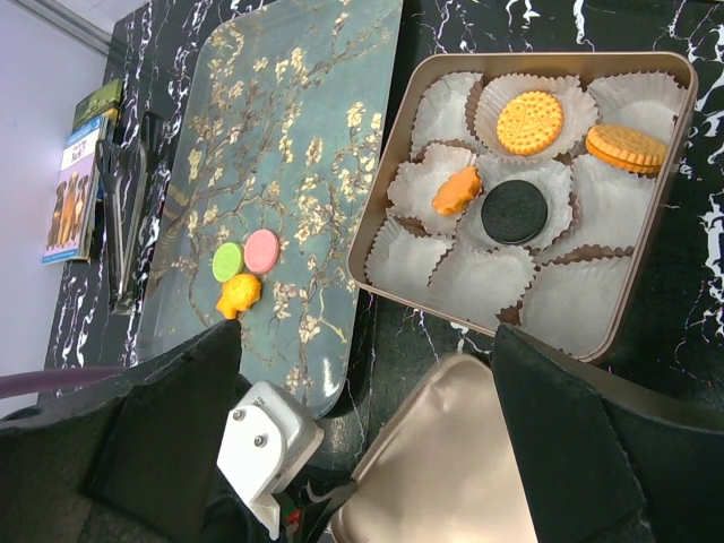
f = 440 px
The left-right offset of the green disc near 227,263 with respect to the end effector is 0.144 meters left.
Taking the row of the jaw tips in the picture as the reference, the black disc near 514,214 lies above it.
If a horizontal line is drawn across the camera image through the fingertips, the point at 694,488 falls below it.
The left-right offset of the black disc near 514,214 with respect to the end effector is 0.108 meters right.
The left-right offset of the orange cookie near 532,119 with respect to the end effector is 0.123 meters right.
